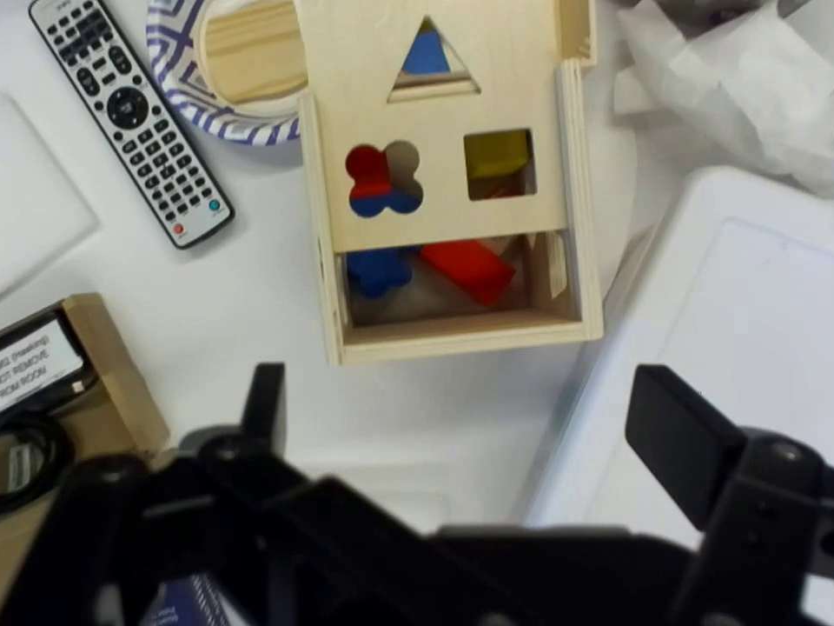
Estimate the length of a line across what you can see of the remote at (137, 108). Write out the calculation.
Real size ≈ 4.9 cm
Edges: (102, 131), (160, 94)
Size in pixels = sqrt((160 - 102)^2 + (131 - 94)^2) = 69 px
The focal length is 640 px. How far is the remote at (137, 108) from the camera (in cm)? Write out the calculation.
Distance from the camera = focal length * real size / size in pixels = 640 * 4.9 / 69 = 45.4 cm
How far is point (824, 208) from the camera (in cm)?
32.7
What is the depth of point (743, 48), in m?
0.364
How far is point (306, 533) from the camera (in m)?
0.087
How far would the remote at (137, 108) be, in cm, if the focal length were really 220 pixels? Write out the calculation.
Distance from the camera = focal length * real size / size in pixels = 220 * 4.9 / 69 = 15.6 cm
